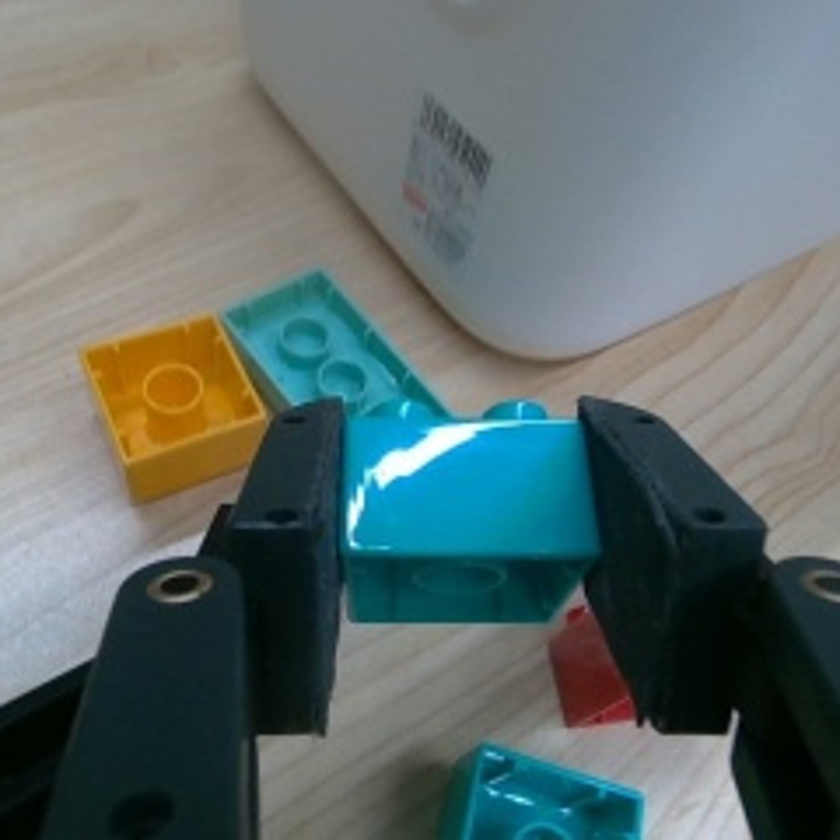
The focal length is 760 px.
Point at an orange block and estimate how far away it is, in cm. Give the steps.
Position in the image: (169, 386)
Edge pixels: (153, 334), (207, 479)
Span in pixels = √((207 − 153)² + (479 − 334)²) = 155 px
Actual span ≈ 3.5 cm
Depth = focal length × actual span / span in pixels = 760 × 3.5 / 155 = 17.2 cm
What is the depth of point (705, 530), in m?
0.072
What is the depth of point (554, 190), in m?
0.156
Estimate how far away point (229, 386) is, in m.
0.173
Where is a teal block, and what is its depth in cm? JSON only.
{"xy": [516, 796], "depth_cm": 13.8}
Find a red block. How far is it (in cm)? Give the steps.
Position in the image: (589, 677)
Edge pixels: (573, 611), (601, 723)
Span in pixels = √((601 − 573)² + (723 − 611)²) = 115 px
Actual span ≈ 2.3 cm
Depth = focal length × actual span / span in pixels = 760 × 2.3 / 115 = 15.2 cm
